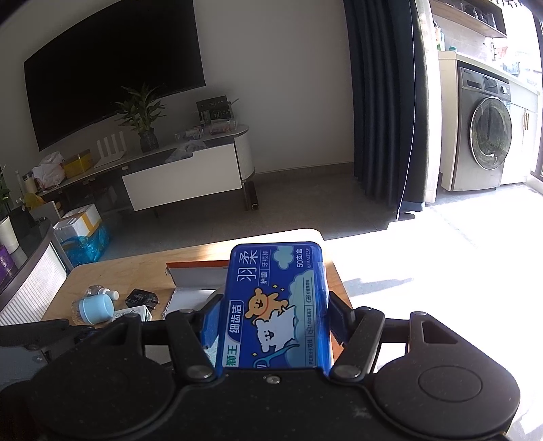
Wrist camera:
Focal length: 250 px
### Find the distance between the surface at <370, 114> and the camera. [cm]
about 111.2 centimeters

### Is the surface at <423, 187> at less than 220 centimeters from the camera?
yes

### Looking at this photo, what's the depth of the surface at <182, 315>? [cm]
about 9.1 centimeters

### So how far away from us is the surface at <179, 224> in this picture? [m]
about 1.373 meters

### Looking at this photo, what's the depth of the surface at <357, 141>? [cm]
about 140.1 centimeters

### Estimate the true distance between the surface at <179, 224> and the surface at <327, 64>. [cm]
about 129.2 centimeters

